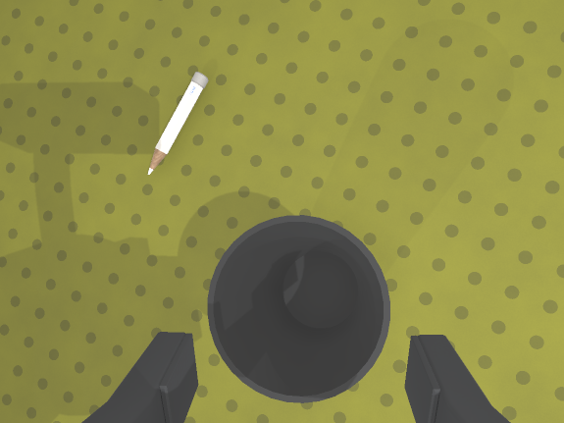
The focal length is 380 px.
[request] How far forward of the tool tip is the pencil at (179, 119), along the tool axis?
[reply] 19.4cm
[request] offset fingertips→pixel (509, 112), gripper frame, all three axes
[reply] Right 13.8cm, then up 6.8cm, then forward 17.0cm
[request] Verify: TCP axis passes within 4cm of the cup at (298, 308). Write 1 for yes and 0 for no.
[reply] 0
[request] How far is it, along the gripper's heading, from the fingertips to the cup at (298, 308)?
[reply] 13.0cm
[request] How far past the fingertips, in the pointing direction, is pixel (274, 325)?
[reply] 9.8cm
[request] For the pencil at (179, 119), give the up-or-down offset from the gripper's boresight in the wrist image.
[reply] Up 6.2cm
